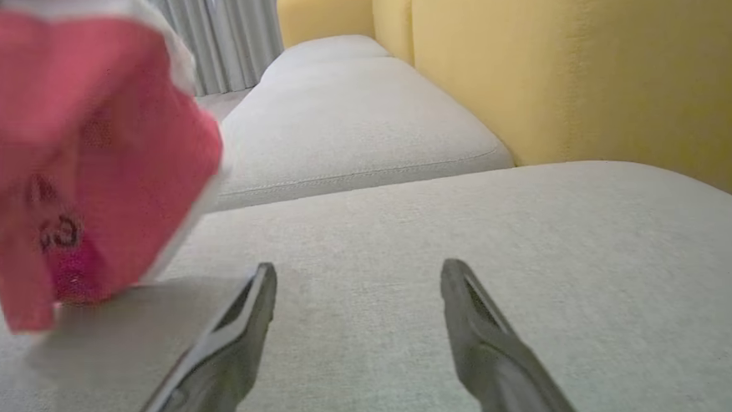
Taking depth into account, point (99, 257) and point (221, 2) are 3649 mm apart.
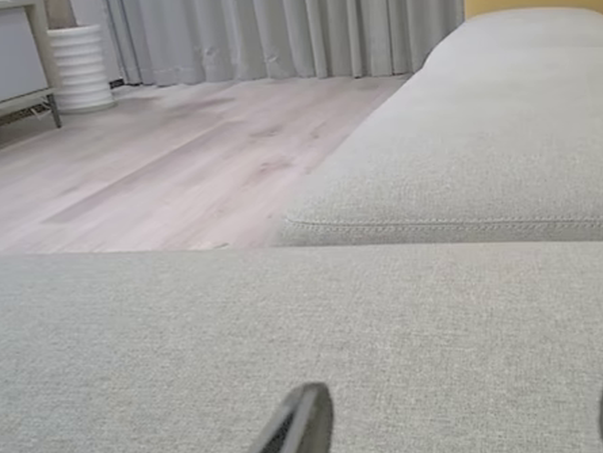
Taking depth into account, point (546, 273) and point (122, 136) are 2703 mm apart.
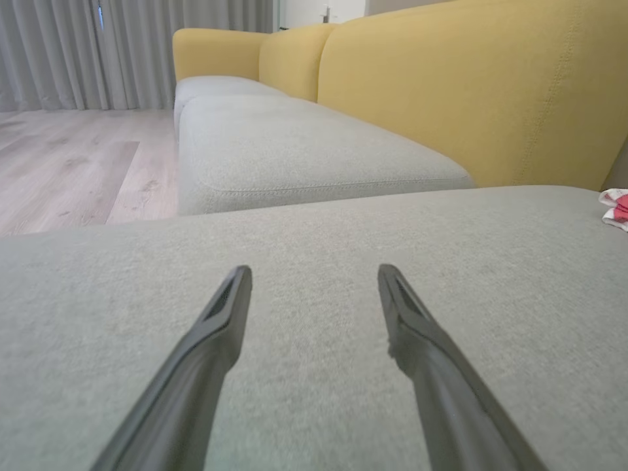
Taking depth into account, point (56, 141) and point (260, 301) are 2386 mm apart.
